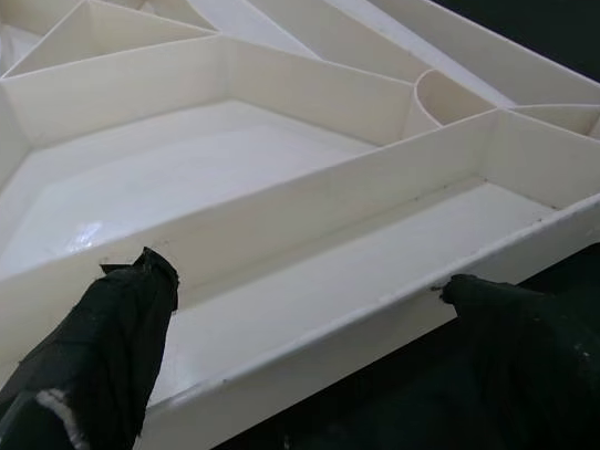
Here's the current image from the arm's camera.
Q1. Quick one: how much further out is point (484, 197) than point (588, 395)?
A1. approximately 123 mm

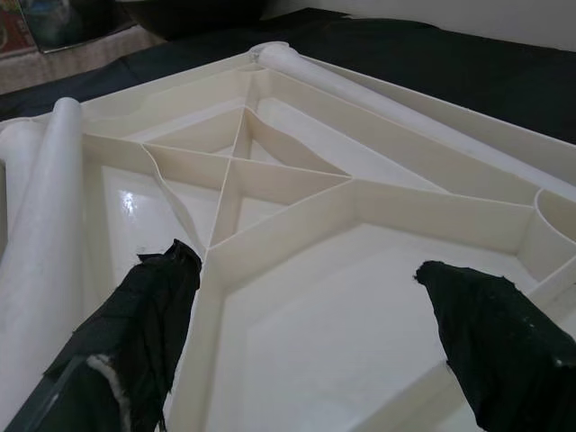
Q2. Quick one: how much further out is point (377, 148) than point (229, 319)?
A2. approximately 99 mm

